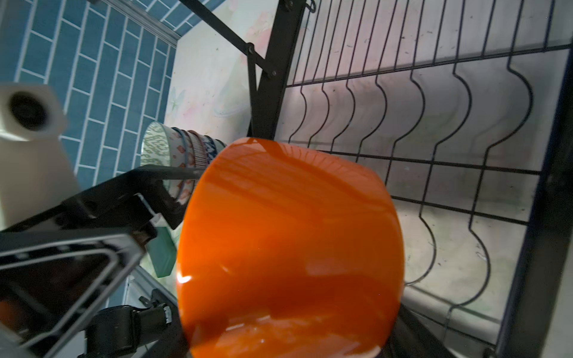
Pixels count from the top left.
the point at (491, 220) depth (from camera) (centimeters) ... 17.1
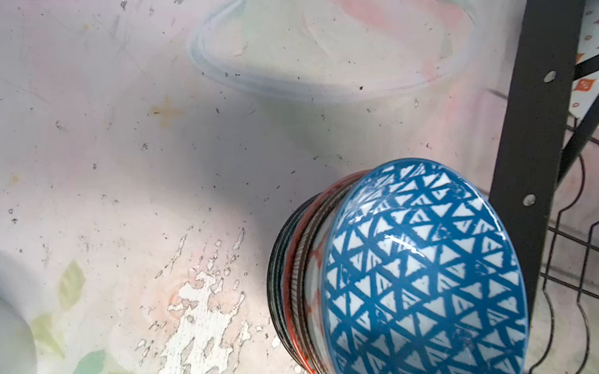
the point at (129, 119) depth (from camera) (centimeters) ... 24.3
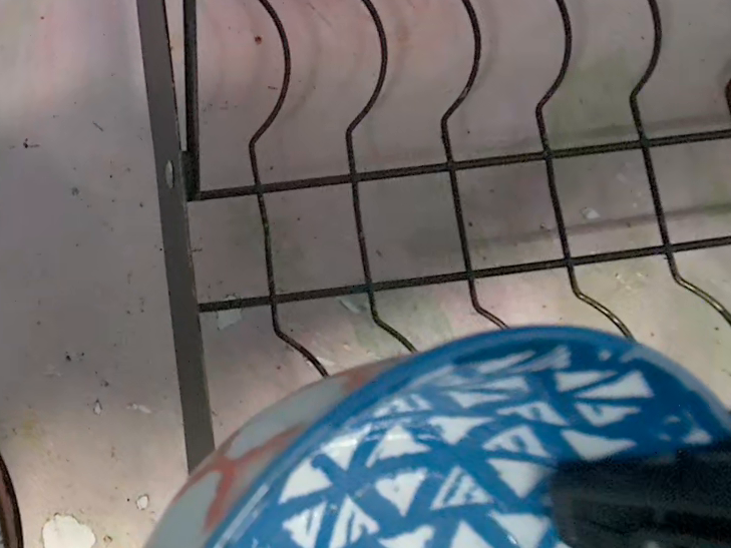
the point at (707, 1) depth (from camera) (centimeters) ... 34.0
